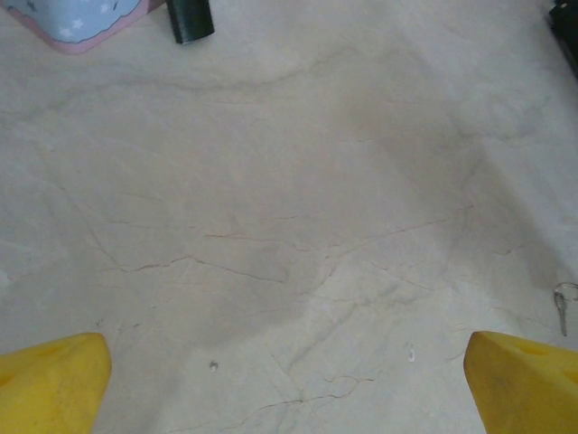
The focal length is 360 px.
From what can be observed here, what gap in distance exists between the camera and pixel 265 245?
22.3cm

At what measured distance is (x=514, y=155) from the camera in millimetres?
390

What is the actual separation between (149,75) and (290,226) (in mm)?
135

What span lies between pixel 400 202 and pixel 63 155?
0.774 feet

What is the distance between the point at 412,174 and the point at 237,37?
0.182 metres

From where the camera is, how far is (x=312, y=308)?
22.1 centimetres

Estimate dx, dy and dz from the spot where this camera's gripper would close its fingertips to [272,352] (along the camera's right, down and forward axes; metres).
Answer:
(-0.007, 0.041, 0.109)

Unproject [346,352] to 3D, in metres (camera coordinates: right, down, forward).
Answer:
(0.039, 0.084, 0.221)

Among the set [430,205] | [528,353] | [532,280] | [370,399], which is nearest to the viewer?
[528,353]

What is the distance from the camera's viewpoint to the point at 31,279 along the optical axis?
0.165 meters

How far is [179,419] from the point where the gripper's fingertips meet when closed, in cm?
11.2

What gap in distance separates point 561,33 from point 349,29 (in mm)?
456

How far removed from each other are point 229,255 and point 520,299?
265 millimetres

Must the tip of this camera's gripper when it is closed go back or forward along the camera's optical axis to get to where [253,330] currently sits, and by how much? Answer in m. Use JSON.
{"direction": "forward", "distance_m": 0.108}

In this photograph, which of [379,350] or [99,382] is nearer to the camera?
[99,382]

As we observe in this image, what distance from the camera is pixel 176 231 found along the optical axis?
202 millimetres

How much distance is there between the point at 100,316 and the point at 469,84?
0.431m

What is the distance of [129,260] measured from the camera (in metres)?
0.186

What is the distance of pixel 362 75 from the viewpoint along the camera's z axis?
0.324 meters

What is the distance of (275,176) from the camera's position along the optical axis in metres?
0.244

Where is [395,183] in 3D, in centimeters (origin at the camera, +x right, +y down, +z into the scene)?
(9.2, -2.8, 29.2)

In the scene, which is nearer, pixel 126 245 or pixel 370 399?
pixel 126 245

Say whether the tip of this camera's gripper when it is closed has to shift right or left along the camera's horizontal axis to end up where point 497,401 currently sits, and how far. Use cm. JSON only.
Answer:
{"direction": "right", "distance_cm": 4.9}

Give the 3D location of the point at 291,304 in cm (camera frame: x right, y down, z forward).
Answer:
(0.4, 5.2, 21.6)

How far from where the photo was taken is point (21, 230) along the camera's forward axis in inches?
6.69

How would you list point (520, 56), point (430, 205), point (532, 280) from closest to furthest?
point (430, 205)
point (532, 280)
point (520, 56)

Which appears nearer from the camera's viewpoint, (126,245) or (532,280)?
(126,245)
